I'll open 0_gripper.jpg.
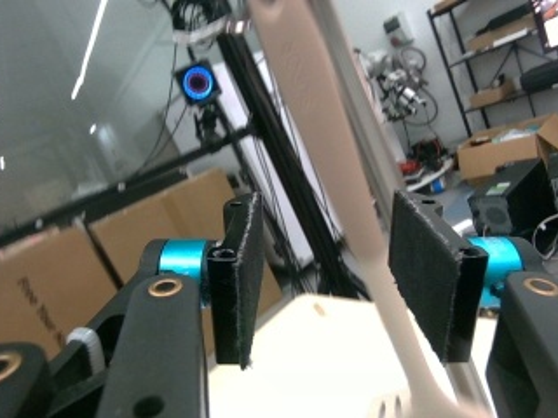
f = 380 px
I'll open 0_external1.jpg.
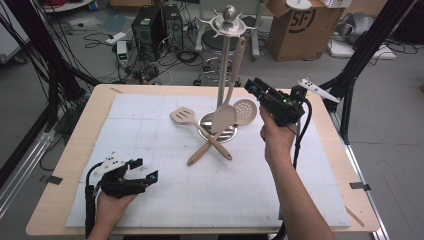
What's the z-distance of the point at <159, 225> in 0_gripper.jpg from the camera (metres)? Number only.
1.95
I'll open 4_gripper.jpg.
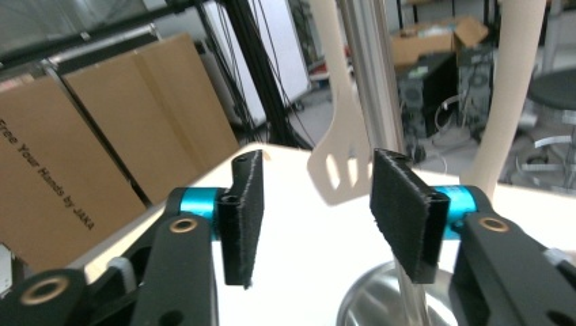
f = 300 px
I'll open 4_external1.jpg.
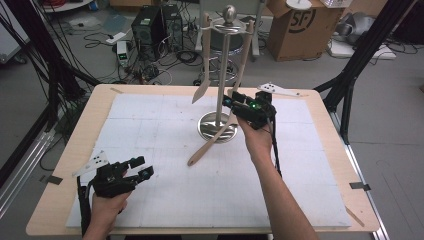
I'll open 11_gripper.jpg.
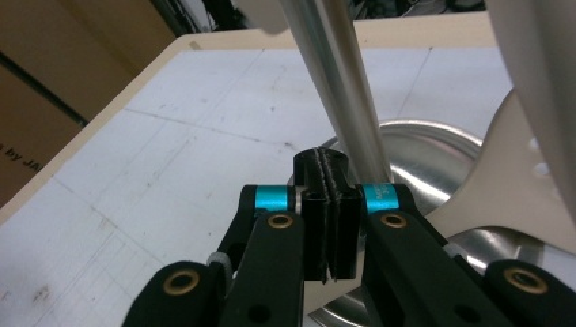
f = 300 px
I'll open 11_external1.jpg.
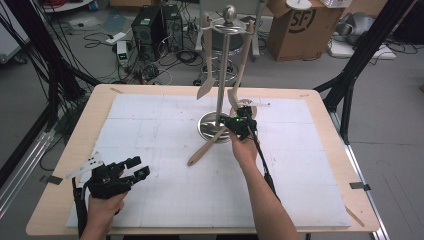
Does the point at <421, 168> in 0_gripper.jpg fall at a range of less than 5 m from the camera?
Yes
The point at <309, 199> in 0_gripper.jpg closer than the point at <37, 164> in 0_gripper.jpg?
Yes
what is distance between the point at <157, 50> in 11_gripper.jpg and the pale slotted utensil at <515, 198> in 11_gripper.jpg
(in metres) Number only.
2.03
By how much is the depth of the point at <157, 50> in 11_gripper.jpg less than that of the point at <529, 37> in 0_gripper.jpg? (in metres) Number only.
0.68
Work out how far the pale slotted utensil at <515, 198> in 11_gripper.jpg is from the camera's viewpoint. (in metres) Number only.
0.13
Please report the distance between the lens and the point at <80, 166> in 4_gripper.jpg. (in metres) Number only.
1.61
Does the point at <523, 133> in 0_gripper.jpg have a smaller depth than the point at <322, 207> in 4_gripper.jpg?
No
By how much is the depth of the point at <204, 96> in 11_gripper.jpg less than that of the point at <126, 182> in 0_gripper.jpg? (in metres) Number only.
0.86
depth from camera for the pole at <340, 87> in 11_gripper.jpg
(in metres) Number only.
0.10
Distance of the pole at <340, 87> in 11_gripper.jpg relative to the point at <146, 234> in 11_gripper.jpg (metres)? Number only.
0.22
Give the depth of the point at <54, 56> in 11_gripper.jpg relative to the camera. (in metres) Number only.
1.44
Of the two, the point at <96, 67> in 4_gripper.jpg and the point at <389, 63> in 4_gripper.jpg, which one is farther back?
point at <96, 67> in 4_gripper.jpg
